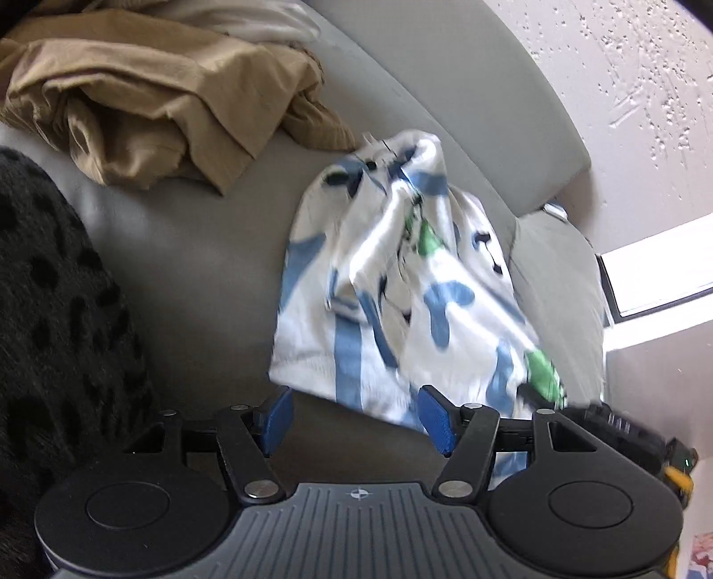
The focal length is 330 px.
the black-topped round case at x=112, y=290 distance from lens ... Not in the image
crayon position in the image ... No crayon in view
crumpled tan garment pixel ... x=147, y=116
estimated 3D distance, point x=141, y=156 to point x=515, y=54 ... 66.8 cm
